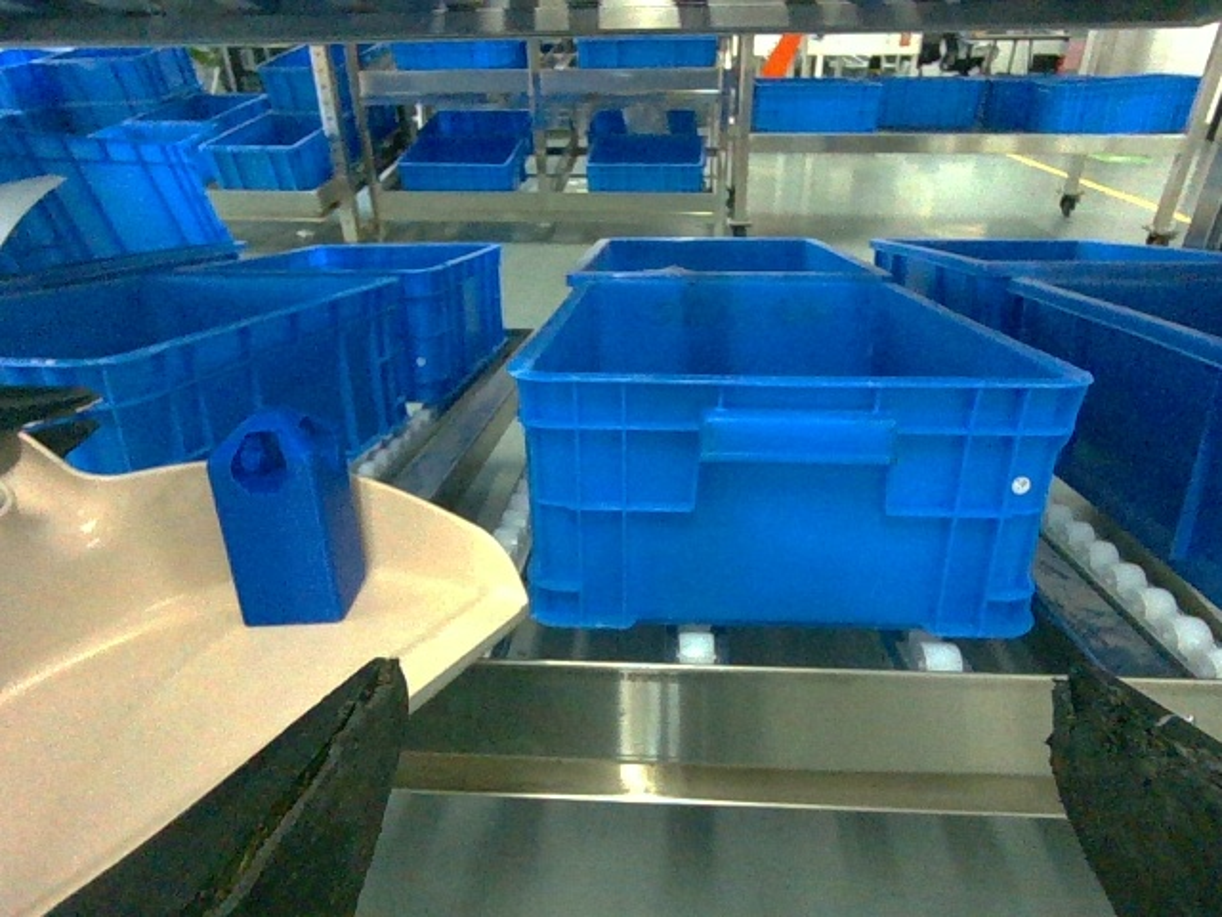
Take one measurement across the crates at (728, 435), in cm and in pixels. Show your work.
Real size ≈ 30.2 cm
Opposite edges: (524, 431), (1066, 443)
Size in the image = sqrt((1066 - 524)^2 + (443 - 431)^2) = 542 px
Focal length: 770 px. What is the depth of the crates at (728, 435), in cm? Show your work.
Depth = focal length * real size / size in the image = 770 * 30.2 / 542 = 42.9 cm
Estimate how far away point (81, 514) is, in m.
0.32
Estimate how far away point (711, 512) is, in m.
0.45
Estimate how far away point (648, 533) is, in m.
0.46
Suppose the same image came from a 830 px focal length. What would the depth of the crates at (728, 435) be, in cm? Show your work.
Depth = focal length * real size / size in the image = 830 * 30.2 / 542 = 46.2 cm
